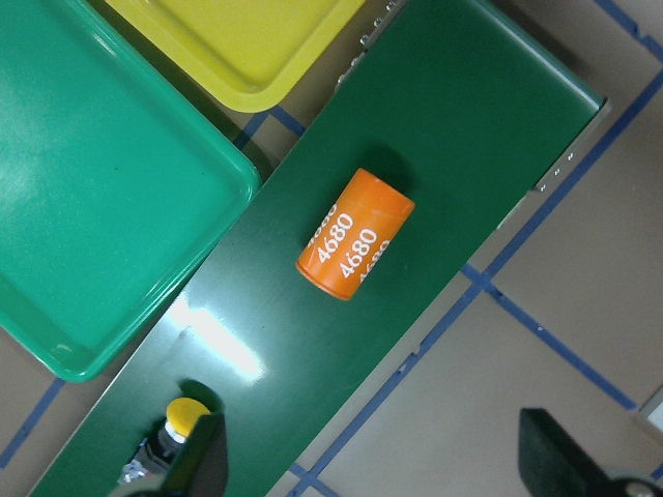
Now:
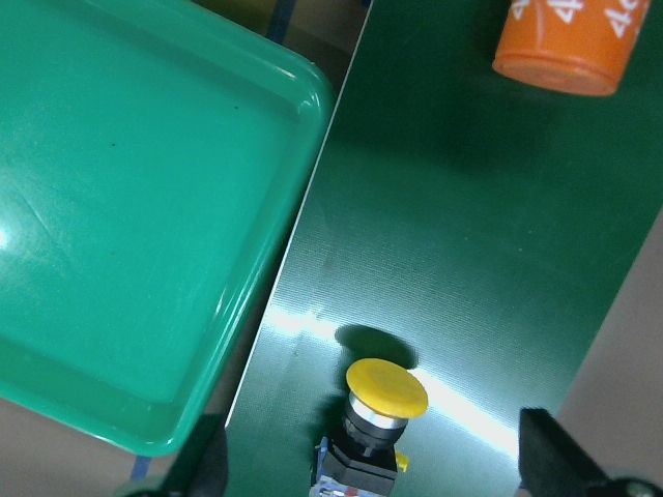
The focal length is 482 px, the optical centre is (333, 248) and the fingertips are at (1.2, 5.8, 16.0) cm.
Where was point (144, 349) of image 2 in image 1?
[87, 306]
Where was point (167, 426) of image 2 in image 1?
[84, 363]
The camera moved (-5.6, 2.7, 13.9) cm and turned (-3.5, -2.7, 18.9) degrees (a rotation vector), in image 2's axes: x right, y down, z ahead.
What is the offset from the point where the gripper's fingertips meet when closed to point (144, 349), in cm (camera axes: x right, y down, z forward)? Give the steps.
Match in image 1: (87, 306)
Lens distortion: small
Corrected for the turn = (87, 306) rotated by (3.5, 2.7, -18.9) degrees = (143, 346)
Parallax in y = 346 - 349 = -3 px, too small to triangulate
Estimated depth ≈ 30.3 cm
Right of the camera = (x - centre x) * depth / focal length = (144 - 333) * 30.3 / 482 = -11.9 cm
Down from the camera = (y - centre y) * depth / focal length = (349 - 248) * 30.3 / 482 = 6.3 cm
Offset = (right, down, depth) - fingertips = (-11.9, 6.3, 30.3) - (1.2, 5.8, 16.0) = (-13.1, 0.5, 14.3) cm
If I closed now, would that point be between the fingertips? no
